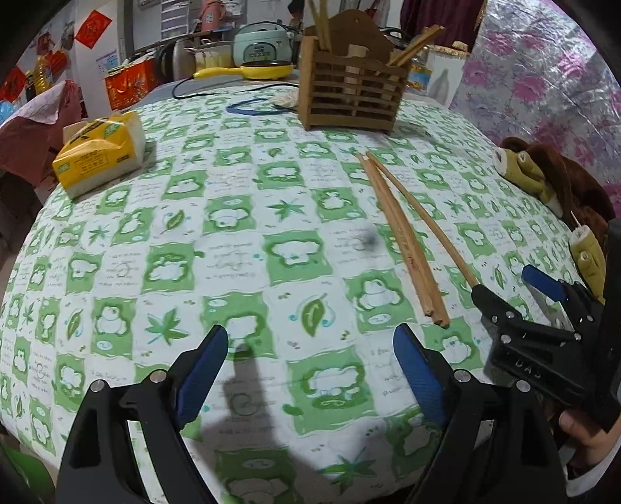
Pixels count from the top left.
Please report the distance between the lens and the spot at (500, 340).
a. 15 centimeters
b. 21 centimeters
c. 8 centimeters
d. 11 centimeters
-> d.
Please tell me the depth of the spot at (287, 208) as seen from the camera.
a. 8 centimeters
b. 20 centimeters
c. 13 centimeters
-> b.
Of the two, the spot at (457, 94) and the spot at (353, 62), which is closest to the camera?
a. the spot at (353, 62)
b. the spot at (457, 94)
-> a.
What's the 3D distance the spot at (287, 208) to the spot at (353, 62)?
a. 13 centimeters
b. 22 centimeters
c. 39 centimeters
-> b.
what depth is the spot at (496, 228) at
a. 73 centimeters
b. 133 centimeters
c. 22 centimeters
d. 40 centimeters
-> c.
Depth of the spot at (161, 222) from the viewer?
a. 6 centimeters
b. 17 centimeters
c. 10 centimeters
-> b.
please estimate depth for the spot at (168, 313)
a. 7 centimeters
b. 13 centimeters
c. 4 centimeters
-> b.
